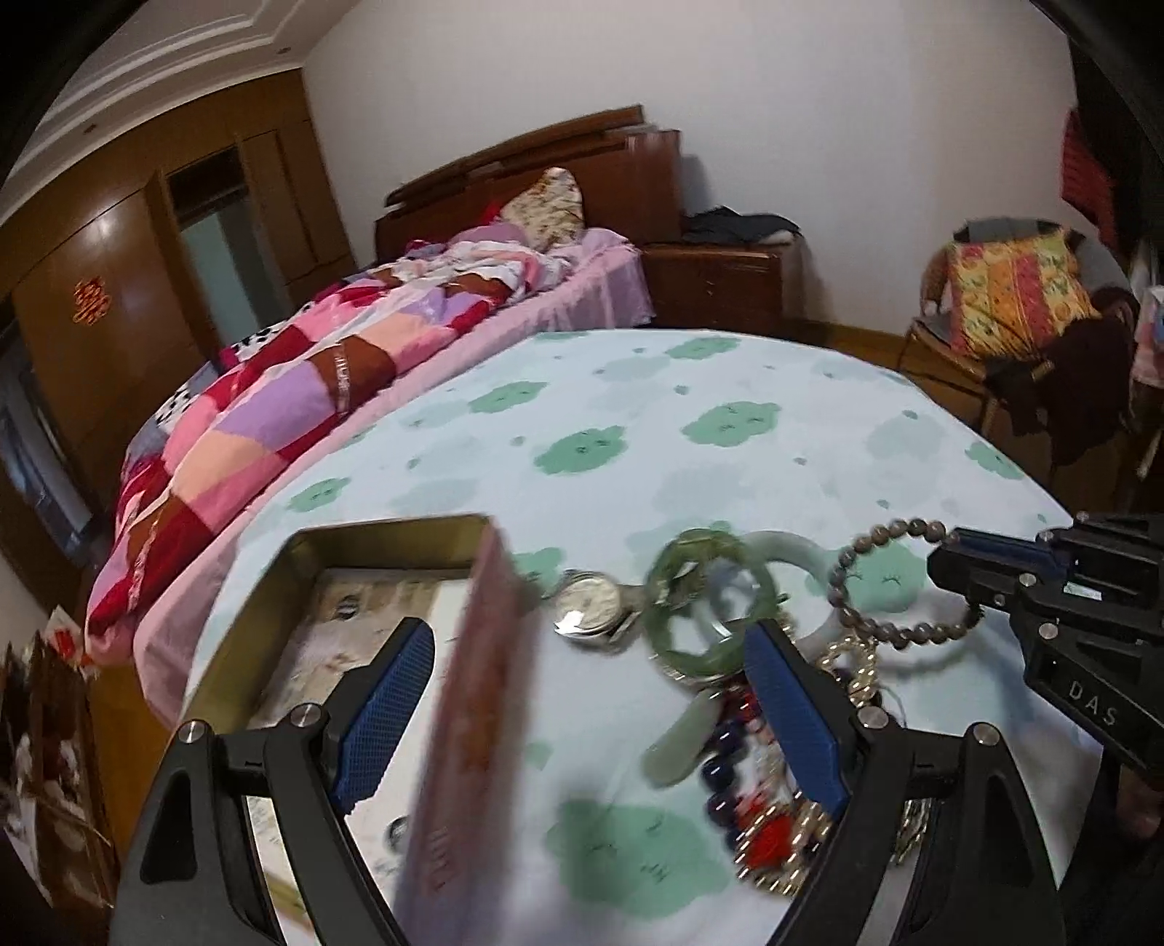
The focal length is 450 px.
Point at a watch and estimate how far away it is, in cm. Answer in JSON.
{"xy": [591, 609], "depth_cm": 19.8}
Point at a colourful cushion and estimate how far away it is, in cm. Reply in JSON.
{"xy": [547, 208], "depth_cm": 150.2}
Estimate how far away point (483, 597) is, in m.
0.18
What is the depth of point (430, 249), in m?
1.88
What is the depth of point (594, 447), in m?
0.31
